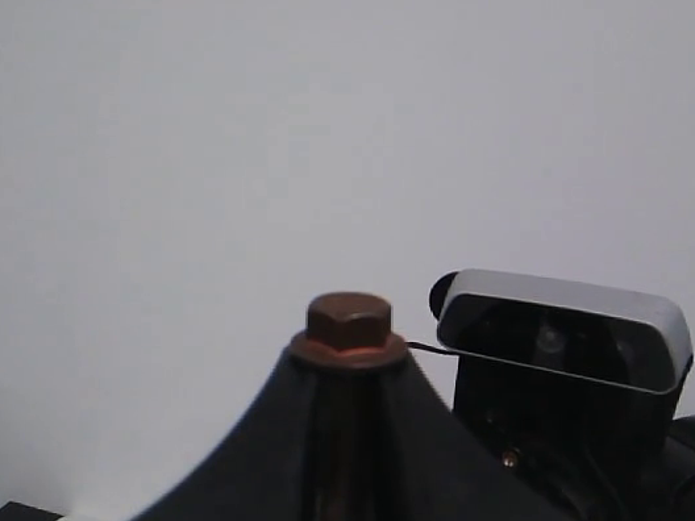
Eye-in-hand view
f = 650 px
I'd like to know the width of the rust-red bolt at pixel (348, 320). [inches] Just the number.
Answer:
0.6
